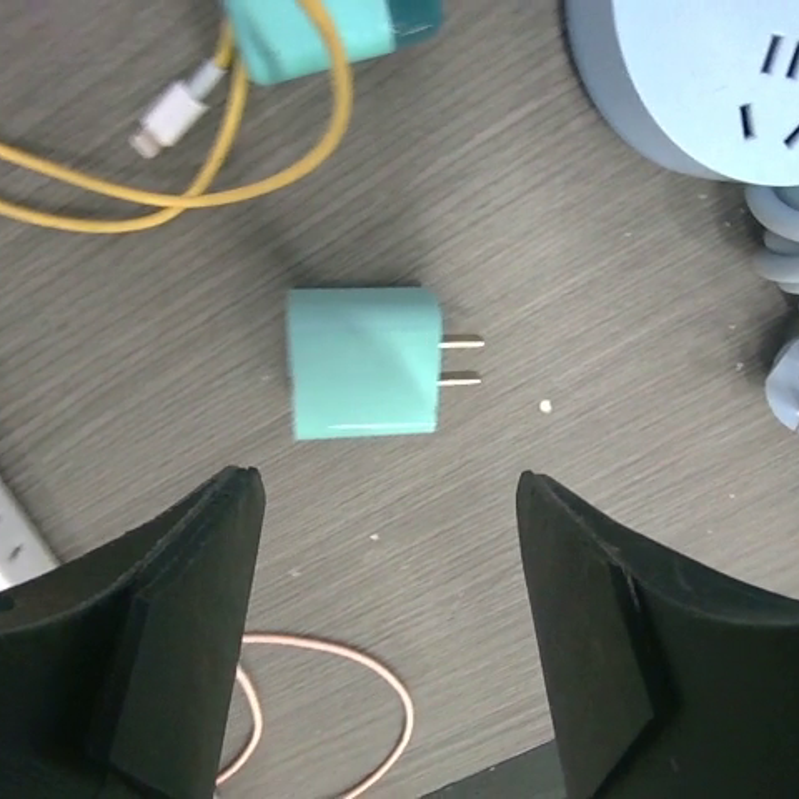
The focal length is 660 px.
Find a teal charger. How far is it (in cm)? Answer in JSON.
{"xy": [365, 348], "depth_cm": 17.7}
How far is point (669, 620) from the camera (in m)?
0.07
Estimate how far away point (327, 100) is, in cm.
16.9
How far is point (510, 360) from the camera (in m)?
0.22
